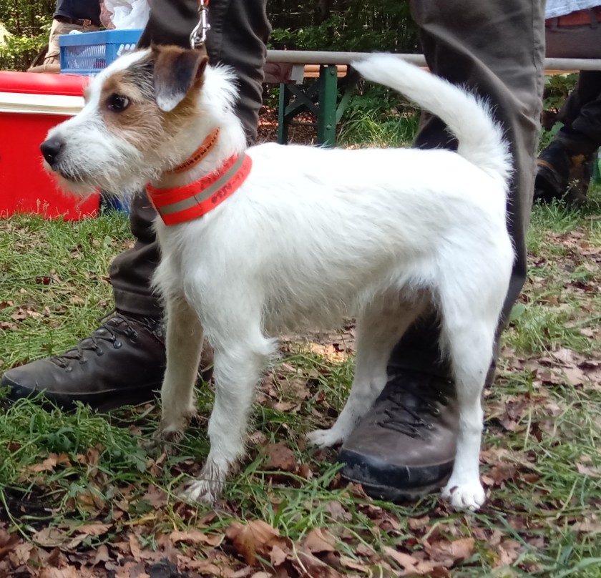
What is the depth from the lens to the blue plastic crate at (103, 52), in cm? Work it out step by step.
Opposite edges: (59, 39), (142, 33)
Physical span across the view ≈ 20.7 cm
Span in pixels = √((142 − 59)² + (39 − 33)²) = 83 px
Focal length ≈ 720 px
Depth = focal length × physical span / span in pixels = 720 × 20.7 / 83 = 179.6 cm
